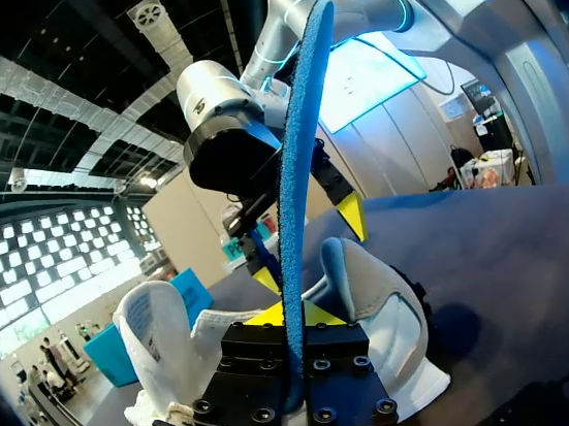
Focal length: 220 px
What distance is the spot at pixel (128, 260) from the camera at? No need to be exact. 538 cm.
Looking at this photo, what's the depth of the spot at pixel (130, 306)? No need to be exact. 9 cm.
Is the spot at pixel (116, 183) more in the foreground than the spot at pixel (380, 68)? No.
